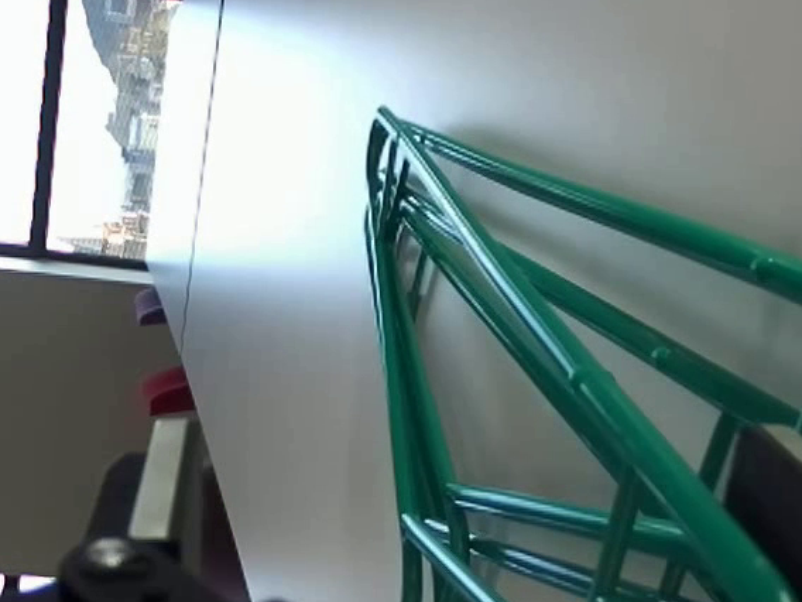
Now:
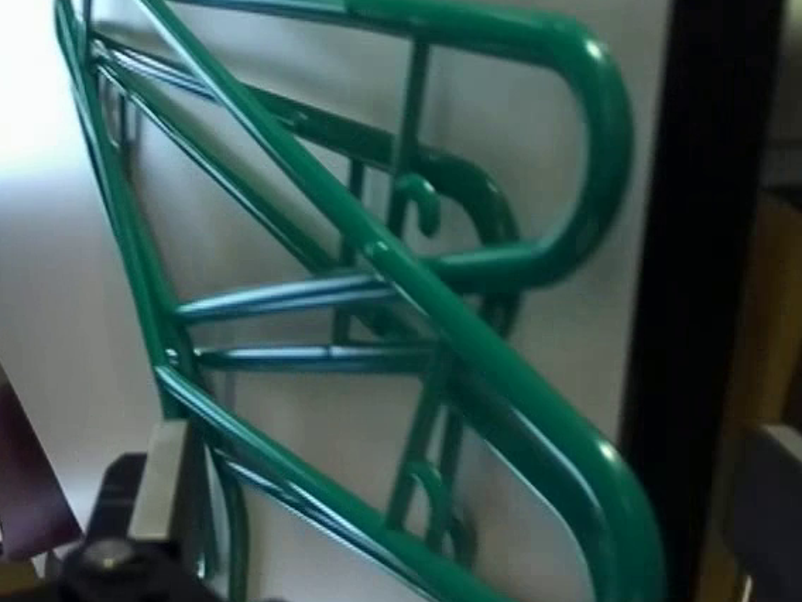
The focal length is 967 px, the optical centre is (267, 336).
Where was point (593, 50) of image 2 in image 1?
out of view
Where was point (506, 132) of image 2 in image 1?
out of view
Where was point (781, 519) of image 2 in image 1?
on the gripper
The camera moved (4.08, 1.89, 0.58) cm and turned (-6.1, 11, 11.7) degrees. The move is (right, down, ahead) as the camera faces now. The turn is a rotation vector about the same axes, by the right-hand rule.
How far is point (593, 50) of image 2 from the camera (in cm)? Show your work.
Same point in image 1: out of view, so can't triangulate
Estimated depth: about 16.1 cm
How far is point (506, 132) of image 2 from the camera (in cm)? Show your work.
Same point in image 1: out of view, so can't triangulate
Estimated depth: about 20.3 cm
